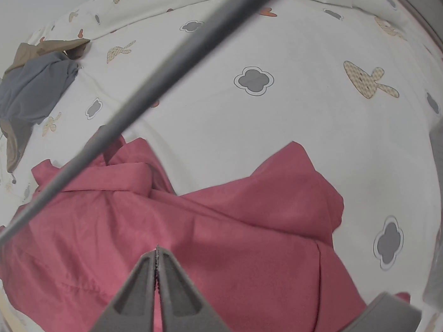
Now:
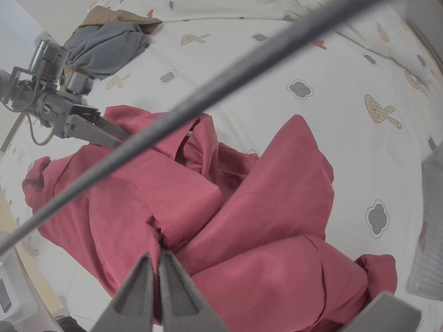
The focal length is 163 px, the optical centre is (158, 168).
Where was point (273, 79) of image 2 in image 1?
[213, 77]
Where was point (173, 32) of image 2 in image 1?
[100, 50]
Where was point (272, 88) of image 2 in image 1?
[214, 89]
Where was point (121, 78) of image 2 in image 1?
[54, 119]
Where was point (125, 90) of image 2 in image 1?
[57, 134]
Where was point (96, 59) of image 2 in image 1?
[26, 104]
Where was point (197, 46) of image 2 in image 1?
[122, 59]
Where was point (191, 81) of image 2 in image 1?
[115, 108]
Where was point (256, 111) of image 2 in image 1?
[197, 132]
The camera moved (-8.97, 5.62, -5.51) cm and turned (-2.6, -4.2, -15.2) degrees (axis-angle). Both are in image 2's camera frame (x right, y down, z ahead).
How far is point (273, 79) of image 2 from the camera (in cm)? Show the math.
Same point in image 1: (213, 77)
Lens distortion: too large to triangulate
Depth ~ 23.5 cm
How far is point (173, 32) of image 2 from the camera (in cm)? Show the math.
Same point in image 1: (100, 50)
Lens distortion: too large to triangulate
Depth ~ 44.3 cm
